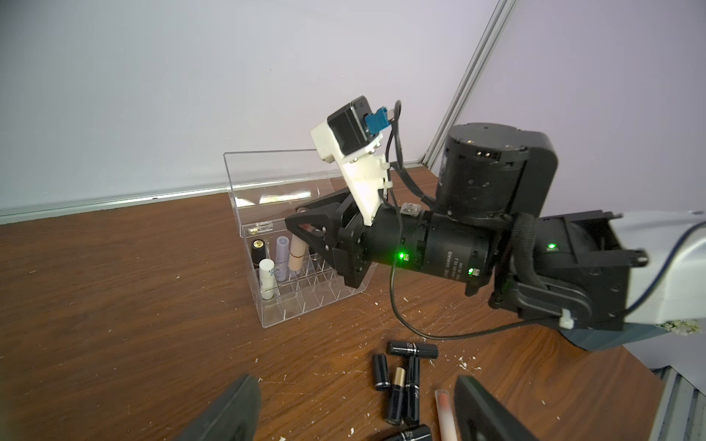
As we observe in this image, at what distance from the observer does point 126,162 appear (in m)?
0.425

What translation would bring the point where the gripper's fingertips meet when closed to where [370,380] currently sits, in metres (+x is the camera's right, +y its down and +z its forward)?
(0.023, 0.132, 0.249)

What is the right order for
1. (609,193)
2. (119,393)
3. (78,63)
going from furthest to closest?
(609,193)
(78,63)
(119,393)

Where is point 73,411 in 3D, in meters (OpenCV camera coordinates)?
(-0.288, 0.164, 0.253)

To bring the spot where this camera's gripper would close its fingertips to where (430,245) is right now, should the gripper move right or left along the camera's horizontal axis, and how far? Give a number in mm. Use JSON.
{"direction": "right", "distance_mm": 66}

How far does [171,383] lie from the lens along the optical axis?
0.943ft

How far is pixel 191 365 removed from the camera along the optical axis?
303mm

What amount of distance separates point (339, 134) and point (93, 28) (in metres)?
0.370

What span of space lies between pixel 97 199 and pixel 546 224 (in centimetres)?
64.4

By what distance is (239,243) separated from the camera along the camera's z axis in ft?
1.438

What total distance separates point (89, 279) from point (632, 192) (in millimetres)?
916

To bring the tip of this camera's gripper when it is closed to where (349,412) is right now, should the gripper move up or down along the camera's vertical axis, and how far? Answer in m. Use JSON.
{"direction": "down", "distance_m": 0.153}

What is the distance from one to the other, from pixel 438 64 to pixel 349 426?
727 millimetres

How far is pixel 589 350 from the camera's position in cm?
46.2

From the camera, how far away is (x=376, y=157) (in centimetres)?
21.5

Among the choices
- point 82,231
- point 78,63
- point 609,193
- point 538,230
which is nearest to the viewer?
point 538,230

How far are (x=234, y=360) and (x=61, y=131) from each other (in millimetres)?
398

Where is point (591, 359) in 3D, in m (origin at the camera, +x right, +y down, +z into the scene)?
(0.451, 0.210, 0.468)

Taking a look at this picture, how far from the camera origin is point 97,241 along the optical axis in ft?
1.238

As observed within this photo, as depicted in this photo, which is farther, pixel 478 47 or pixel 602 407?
pixel 478 47

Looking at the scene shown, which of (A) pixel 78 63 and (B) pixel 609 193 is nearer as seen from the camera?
(A) pixel 78 63

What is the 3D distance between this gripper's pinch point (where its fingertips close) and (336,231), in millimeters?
147

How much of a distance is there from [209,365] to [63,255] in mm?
267

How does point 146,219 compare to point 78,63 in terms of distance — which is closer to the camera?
point 78,63

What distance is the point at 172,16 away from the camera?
0.335m

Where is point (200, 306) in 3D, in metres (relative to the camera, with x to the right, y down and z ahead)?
(-0.217, 0.088, 0.352)

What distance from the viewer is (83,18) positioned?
11.78 inches
